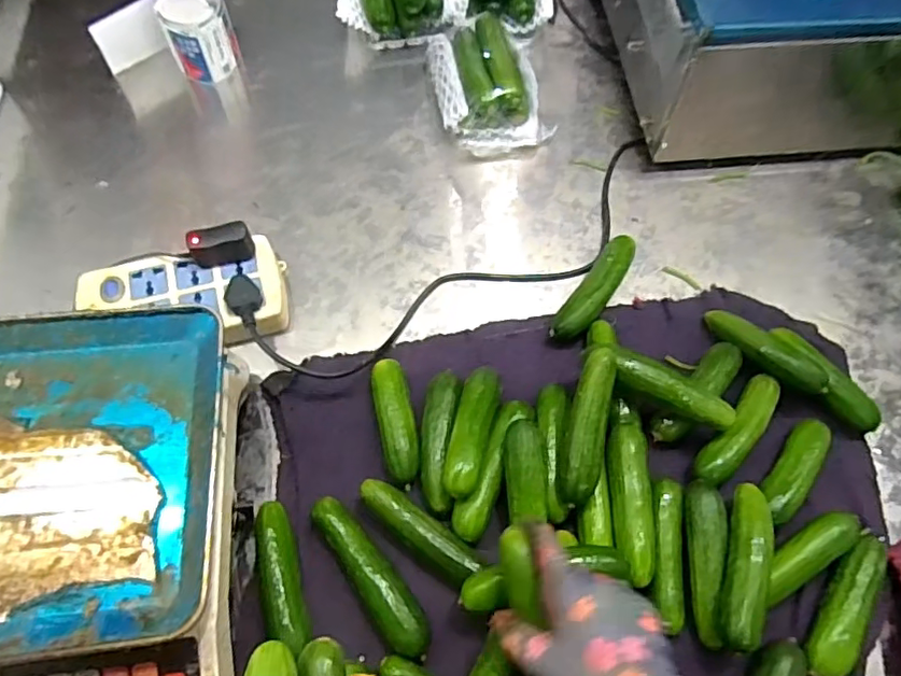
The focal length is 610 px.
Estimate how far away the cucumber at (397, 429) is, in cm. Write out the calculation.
Opposite edges: (383, 358), (407, 485)
Physical span ≈ 11.2 cm
Span in the image = sqrt((407 - 383)^2 + (485 - 358)^2) = 129 px
Depth = focal length * physical span / span in the image = 610 * 11.2 / 129 = 53.0 cm
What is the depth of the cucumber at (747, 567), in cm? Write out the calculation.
Opposite edges: (757, 486), (739, 650)
Physical span ≈ 12.6 cm
Span in the image = sqrt((757 - 739)^2 + (650 - 486)^2) = 165 px
Depth = focal length * physical span / span in the image = 610 * 12.6 / 165 = 46.6 cm
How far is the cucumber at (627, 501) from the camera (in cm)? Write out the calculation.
Opposite edges: (623, 418), (642, 588)
Physical span ≈ 13.5 cm
Span in the image = sqrt((642 - 623)^2 + (588 - 418)^2) = 171 px
Depth = focal length * physical span / span in the image = 610 * 13.5 / 171 = 48.2 cm
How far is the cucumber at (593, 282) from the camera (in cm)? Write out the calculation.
Opposite edges: (632, 238), (557, 342)
Physical span ≈ 12.5 cm
Span in the image = sqrt((632 - 557)^2 + (342 - 238)^2) = 128 px
Depth = focal length * physical span / span in the image = 610 * 12.5 / 128 = 59.6 cm
